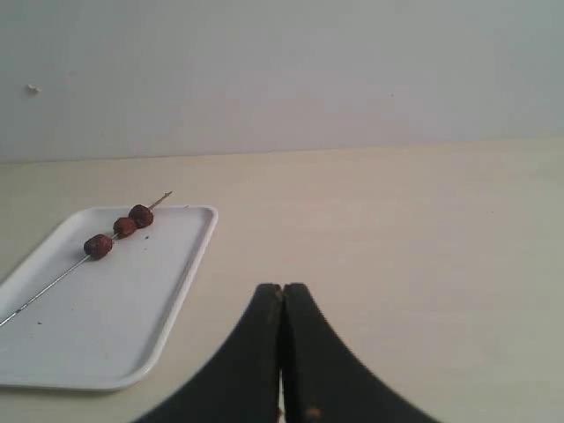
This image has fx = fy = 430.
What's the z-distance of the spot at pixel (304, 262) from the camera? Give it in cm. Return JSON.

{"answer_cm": 44.2}

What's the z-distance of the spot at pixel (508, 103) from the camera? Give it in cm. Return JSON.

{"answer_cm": 61.5}

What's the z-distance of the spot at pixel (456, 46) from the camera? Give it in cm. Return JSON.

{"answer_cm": 58.0}

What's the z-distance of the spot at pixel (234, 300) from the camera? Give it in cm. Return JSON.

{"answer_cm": 40.1}

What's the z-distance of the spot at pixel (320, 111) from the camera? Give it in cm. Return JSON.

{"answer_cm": 64.8}

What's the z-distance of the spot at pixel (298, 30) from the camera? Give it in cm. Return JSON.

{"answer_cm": 59.0}

